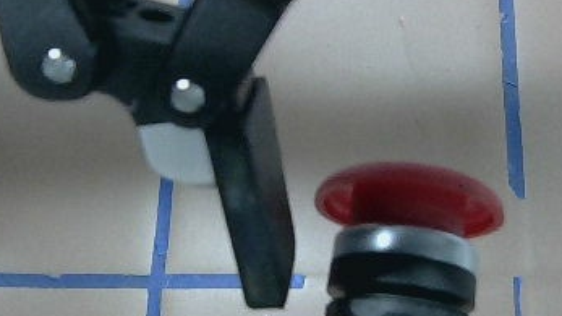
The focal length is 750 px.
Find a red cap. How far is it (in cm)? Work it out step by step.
Pixel: (373, 193)
Endpoints: (320, 187), (500, 206)
Apparent size = sqrt((500 - 320)**2 + (206 - 187)**2) = 181 px
Actual size ~ 3.5 cm
Distance from the camera = focal length * actual size / apparent size = 750 * 3.5 / 181 = 14.5 cm
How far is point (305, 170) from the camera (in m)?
0.516
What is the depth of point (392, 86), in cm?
52.4
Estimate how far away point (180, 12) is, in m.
0.127
